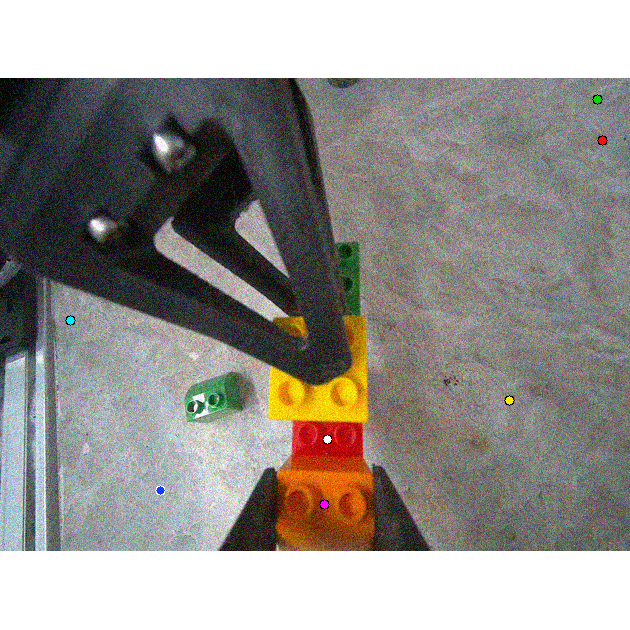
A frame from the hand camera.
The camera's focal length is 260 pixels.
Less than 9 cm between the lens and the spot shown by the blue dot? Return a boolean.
false
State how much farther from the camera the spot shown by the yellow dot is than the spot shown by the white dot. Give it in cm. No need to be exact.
11 cm
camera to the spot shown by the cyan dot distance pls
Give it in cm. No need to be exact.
27 cm
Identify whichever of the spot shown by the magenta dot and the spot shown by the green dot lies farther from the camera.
the spot shown by the green dot
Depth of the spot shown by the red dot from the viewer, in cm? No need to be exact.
28 cm
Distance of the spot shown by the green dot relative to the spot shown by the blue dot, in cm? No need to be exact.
57 cm
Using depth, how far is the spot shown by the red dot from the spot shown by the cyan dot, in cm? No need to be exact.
58 cm
